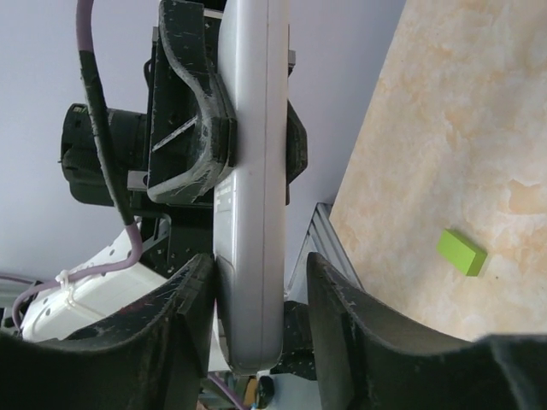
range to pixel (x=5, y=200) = 64.0 cm.
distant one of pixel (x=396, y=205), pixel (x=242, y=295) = Pixel (x=396, y=205).
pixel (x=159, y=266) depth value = 30.8 cm.
